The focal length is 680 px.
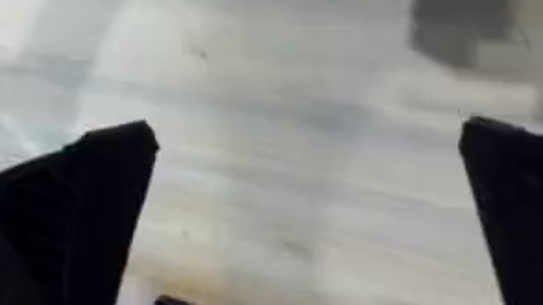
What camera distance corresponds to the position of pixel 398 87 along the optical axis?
382mm

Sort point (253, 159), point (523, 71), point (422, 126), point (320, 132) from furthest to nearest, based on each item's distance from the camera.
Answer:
point (253, 159) > point (320, 132) > point (422, 126) > point (523, 71)

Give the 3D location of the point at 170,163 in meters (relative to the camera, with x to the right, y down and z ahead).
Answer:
(-0.070, 0.007, 0.483)

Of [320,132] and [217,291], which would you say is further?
[217,291]

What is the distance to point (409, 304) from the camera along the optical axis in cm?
43.4

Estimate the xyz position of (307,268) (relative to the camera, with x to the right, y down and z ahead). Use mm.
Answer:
(25, 78, 462)

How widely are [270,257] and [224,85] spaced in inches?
4.89

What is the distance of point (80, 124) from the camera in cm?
51.0

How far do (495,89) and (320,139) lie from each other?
0.113 metres

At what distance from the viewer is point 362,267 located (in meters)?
0.441

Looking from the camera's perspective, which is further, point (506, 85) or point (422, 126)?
point (422, 126)

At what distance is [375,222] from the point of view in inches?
16.67

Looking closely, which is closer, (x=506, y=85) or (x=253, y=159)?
(x=506, y=85)

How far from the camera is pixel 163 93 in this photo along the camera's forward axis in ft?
1.518

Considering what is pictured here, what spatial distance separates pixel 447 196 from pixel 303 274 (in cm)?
12.1

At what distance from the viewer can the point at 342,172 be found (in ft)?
1.381

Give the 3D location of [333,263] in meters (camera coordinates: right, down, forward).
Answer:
(0.041, 0.072, 0.450)

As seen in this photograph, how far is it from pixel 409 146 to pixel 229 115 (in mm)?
121

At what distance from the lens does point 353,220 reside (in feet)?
1.412

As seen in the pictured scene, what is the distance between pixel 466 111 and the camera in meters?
0.369

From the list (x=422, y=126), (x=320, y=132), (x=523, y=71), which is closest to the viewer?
(x=523, y=71)

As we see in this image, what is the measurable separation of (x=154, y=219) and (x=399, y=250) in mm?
188

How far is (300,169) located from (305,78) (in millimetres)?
62
